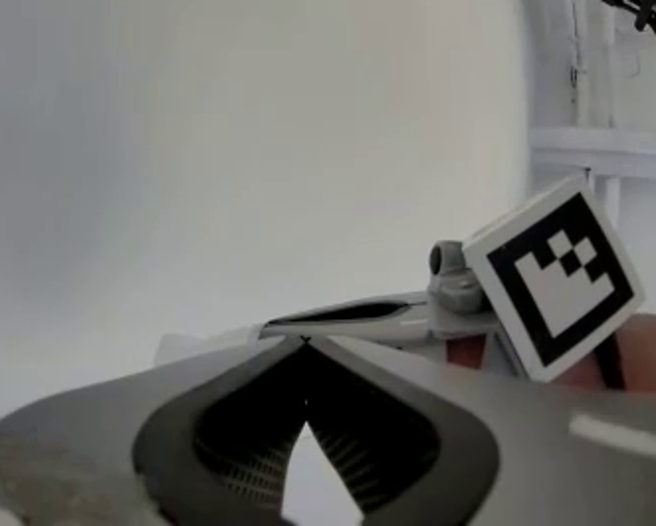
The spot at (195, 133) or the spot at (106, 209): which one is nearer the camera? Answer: The spot at (106, 209).
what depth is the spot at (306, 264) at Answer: 39.3 cm.
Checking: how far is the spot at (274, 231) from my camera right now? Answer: 33.8 cm.
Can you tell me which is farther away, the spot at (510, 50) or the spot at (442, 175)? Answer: The spot at (510, 50).
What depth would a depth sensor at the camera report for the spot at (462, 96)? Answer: 63.6 cm.
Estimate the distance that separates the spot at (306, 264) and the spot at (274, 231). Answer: 7.4 cm.
